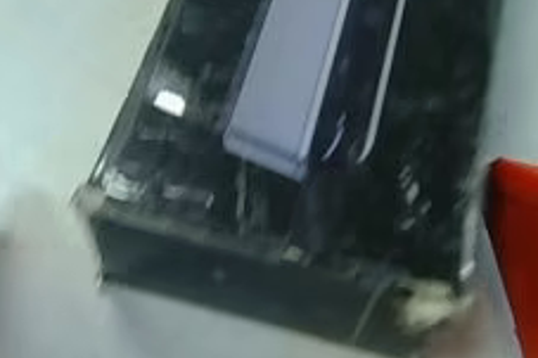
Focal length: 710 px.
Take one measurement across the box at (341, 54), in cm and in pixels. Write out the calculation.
True size ≈ 5.2 cm
Endpoints: (167, 9), (483, 91)
Size in the image = √((483 - 167)² + (91 - 9)²) = 326 px
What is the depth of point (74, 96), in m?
0.14
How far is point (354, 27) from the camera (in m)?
0.12
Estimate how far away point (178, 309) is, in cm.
11.8
